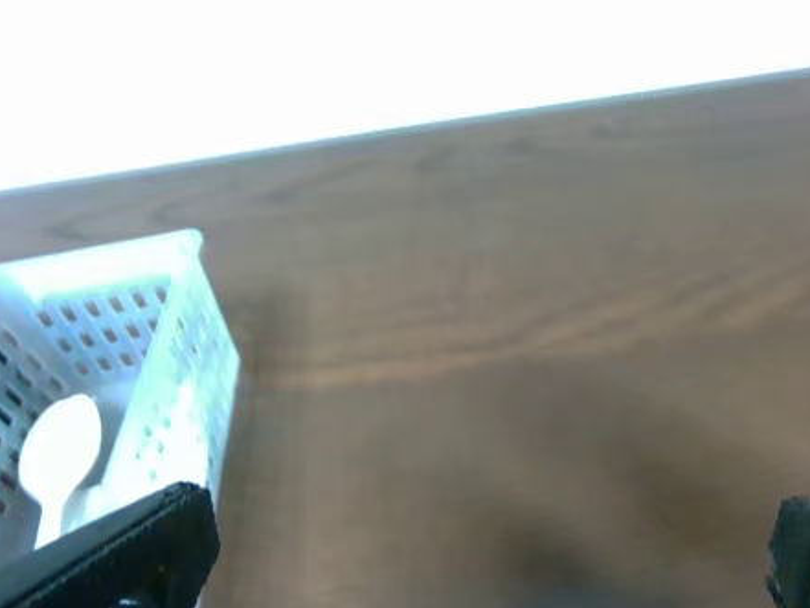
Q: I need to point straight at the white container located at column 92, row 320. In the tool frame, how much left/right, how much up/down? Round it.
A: left 23 cm; down 7 cm
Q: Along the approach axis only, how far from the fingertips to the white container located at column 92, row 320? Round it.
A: ~24 cm
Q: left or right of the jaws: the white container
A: left
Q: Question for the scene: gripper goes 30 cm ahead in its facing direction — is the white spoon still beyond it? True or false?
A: false
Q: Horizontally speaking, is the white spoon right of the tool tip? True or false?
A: false
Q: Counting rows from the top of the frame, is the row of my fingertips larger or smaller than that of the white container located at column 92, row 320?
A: larger
